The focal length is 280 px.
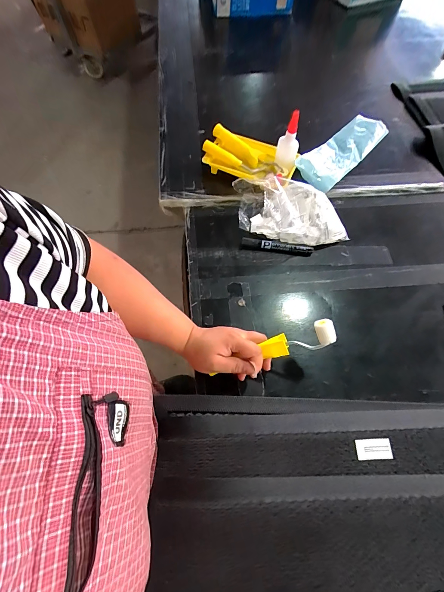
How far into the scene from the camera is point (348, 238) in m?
0.569

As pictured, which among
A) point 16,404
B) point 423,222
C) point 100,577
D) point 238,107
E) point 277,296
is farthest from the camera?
point 238,107

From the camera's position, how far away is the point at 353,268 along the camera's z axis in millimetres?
553

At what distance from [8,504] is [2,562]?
0.025m

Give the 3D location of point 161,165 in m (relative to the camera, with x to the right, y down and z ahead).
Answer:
(-0.138, -0.299, 0.642)

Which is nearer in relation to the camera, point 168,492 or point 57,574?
point 57,574

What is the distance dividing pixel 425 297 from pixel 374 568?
428 mm

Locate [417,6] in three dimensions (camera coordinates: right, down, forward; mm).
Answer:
(756, -1116, 1081)

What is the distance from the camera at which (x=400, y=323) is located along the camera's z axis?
50.9 centimetres

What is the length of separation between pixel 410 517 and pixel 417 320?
0.307 metres

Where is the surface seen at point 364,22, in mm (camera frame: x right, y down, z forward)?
(521, -998, 1023)

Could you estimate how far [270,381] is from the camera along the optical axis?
1.509 feet

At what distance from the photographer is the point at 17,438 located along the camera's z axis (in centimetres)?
16.5

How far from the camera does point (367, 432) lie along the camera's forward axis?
409 millimetres

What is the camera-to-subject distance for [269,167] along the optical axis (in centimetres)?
62.6

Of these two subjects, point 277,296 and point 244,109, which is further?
point 244,109

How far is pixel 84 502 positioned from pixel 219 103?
0.894 m

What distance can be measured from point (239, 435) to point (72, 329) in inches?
11.18

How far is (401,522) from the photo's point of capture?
356mm

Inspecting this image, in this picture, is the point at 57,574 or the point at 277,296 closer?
the point at 57,574

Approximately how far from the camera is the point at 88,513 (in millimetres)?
204

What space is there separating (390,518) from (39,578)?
0.394m

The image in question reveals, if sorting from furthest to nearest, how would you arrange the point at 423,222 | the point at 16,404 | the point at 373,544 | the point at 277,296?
1. the point at 423,222
2. the point at 277,296
3. the point at 373,544
4. the point at 16,404
